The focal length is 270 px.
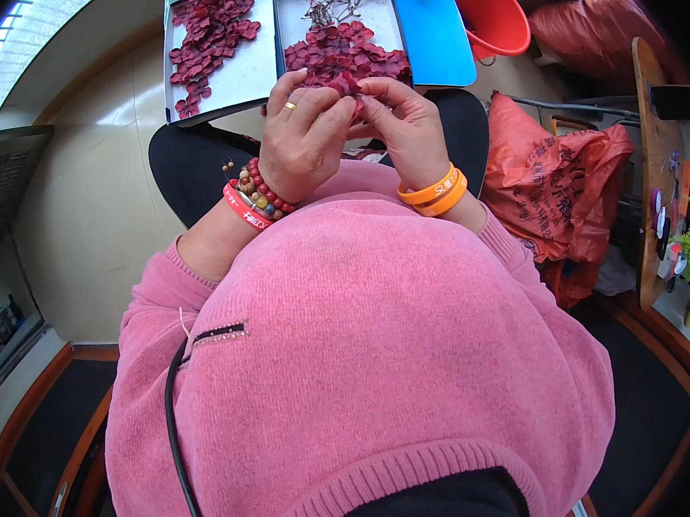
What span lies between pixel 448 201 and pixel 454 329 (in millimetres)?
135

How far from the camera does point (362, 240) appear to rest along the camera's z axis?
0.161 meters

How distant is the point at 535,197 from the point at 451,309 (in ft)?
2.212

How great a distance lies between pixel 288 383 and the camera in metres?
0.115

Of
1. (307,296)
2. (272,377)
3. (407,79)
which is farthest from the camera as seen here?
(407,79)

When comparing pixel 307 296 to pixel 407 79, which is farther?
pixel 407 79

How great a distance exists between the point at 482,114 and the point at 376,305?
0.524 m

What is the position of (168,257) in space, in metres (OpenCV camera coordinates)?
(-0.186, -0.001, 0.235)

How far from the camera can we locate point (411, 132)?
20.1 cm

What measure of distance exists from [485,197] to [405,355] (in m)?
0.637

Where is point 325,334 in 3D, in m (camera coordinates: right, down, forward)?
(-0.010, 0.038, 0.130)

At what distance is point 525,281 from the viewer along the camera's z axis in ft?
0.851

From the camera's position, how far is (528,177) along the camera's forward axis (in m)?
0.509

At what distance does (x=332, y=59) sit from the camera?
1.102 ft

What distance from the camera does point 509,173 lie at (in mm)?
548

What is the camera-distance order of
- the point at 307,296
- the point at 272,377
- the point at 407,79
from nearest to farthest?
1. the point at 272,377
2. the point at 307,296
3. the point at 407,79

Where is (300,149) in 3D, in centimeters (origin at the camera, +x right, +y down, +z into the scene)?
(-3.3, -8.4, 18.9)

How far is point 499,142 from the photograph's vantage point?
585 millimetres

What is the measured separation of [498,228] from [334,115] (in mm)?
204

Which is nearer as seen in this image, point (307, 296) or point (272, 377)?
point (272, 377)

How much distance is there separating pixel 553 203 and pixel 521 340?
2.328 feet

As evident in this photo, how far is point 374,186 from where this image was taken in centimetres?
28.3
